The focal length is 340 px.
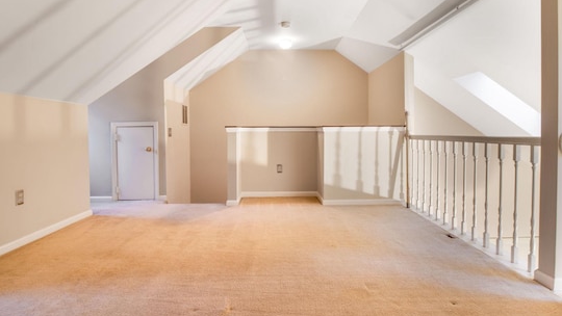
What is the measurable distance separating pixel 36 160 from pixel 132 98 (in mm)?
2529

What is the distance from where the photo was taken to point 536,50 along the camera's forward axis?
10.3 feet

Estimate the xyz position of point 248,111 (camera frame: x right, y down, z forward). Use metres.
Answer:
(-0.64, -0.92, 6.60)

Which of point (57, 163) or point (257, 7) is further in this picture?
point (257, 7)

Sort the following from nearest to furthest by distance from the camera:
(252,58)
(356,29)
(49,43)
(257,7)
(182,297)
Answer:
(182,297) < (49,43) < (257,7) < (356,29) < (252,58)

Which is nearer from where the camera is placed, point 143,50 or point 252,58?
point 143,50

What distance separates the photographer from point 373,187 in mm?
4435

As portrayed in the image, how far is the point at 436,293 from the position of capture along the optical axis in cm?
198

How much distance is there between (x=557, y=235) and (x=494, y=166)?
3.11 m

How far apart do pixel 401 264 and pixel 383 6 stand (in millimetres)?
3001

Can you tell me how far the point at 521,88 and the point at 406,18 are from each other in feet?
5.06

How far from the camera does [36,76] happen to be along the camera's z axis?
283 centimetres

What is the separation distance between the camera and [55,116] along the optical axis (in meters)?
3.42

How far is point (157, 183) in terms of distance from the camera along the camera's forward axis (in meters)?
5.53

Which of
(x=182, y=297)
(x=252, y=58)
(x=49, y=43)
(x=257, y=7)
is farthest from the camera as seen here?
(x=252, y=58)

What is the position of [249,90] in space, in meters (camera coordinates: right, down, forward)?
(-0.62, -1.32, 6.58)

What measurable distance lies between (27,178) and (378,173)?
150 inches

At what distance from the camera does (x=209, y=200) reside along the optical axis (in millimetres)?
6725

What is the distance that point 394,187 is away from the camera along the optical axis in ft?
14.5

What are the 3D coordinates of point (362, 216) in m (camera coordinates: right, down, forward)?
(0.93, 0.66, 3.80)

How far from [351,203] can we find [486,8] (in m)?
2.60

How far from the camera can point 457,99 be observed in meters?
4.70

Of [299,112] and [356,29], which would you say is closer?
[356,29]
